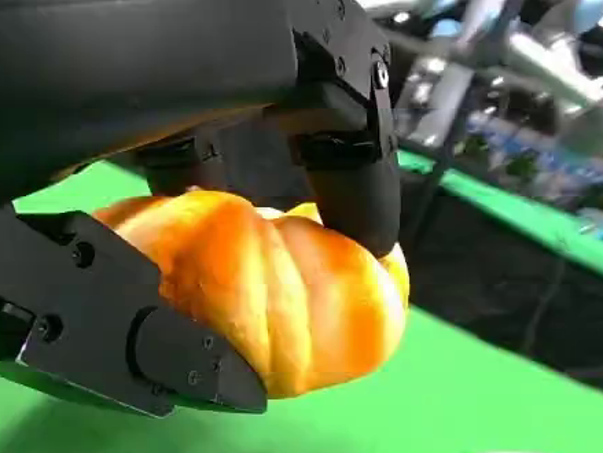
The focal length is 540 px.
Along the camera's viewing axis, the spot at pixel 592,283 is 32.0 inches out.
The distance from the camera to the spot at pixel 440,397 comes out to 12.3 inches.
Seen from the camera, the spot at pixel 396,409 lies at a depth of 10.9 inches.
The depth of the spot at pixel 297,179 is 37.9 inches.
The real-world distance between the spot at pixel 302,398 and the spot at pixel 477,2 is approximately 65.4 inches.
